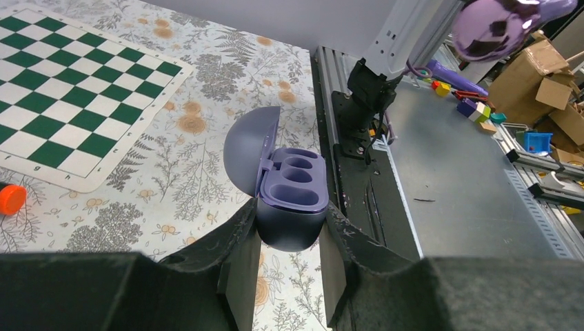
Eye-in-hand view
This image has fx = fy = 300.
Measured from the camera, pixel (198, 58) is 625 millimeters away.
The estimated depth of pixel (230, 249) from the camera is 84 millimeters.
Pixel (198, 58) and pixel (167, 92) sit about 136 millimeters from each other.
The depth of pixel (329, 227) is 106 millimeters.
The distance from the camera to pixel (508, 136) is 848 millimeters.
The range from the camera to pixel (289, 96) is 639 millimeters.
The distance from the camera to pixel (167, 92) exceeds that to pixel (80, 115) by 88 millimeters.
